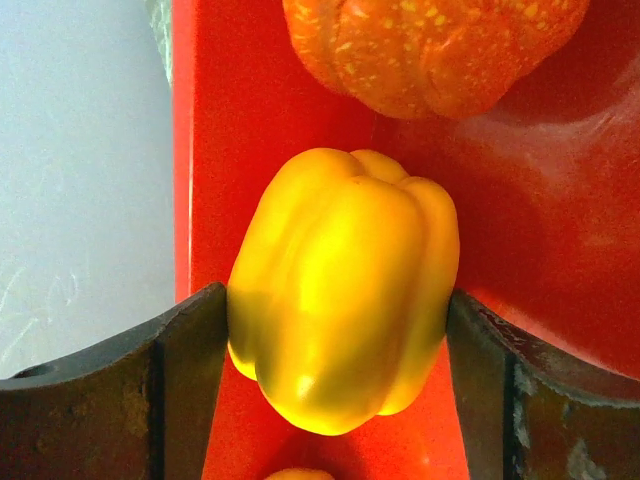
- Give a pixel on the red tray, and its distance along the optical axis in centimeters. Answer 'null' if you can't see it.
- column 595, row 251, 12.0 centimetres
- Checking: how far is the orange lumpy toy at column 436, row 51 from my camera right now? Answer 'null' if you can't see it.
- That's 8.4 centimetres.
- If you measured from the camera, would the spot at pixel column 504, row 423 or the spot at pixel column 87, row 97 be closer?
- The spot at pixel column 504, row 423 is the nearer one.
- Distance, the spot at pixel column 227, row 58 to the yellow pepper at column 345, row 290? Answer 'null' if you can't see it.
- Close to 7.5 centimetres.
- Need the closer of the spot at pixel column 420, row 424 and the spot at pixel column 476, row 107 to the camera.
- Looks like the spot at pixel column 476, row 107.
